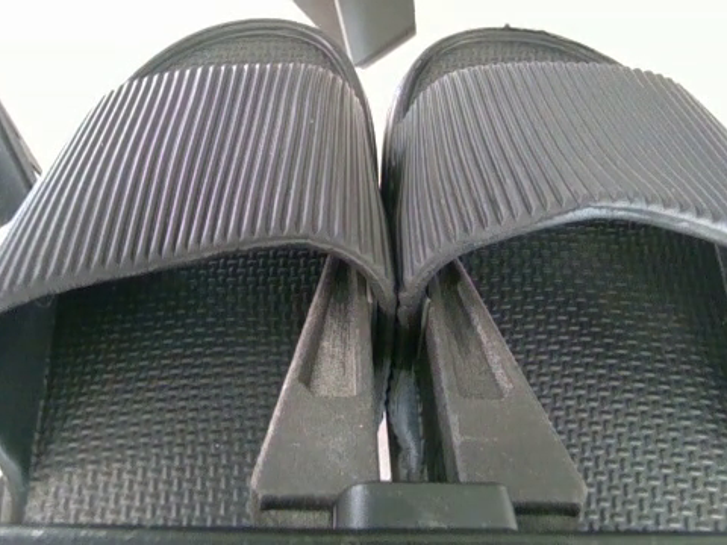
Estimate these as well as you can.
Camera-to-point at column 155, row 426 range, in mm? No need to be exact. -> 103
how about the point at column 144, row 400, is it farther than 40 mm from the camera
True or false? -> true
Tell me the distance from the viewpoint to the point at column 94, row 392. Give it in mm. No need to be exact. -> 106
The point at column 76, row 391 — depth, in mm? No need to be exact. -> 106
